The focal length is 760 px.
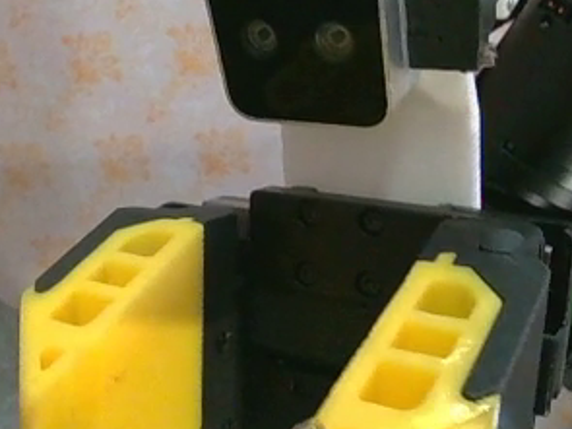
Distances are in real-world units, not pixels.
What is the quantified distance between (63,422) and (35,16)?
598 millimetres

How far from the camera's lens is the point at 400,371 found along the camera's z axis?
12.4 cm

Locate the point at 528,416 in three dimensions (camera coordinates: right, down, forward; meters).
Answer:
(0.043, 0.036, 0.133)

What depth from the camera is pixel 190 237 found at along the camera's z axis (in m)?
0.170

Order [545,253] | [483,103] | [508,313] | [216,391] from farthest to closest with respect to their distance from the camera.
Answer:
1. [483,103]
2. [216,391]
3. [545,253]
4. [508,313]

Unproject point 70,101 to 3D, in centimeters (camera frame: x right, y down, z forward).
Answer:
(-19.4, -10.1, 68.9)

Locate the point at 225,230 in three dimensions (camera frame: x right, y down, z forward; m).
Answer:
(-0.014, 0.004, 0.182)

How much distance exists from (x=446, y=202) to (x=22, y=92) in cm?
58.9

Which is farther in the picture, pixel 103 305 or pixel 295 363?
pixel 295 363

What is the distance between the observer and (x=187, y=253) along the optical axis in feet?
0.549

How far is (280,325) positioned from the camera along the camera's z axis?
192 millimetres

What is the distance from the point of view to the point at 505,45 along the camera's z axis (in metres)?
0.238

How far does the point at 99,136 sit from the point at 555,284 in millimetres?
580

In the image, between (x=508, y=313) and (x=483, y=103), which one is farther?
(x=483, y=103)

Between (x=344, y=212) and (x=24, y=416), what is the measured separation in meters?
0.085

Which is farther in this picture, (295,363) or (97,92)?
(97,92)

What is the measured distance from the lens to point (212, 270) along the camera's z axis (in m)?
0.178

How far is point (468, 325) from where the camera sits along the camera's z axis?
13.2cm

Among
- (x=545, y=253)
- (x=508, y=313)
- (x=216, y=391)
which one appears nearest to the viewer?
(x=508, y=313)

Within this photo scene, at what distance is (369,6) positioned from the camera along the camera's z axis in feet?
0.525

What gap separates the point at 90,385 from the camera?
14.0cm

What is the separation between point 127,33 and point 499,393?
1.976 ft

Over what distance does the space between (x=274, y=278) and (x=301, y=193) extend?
0.023 metres
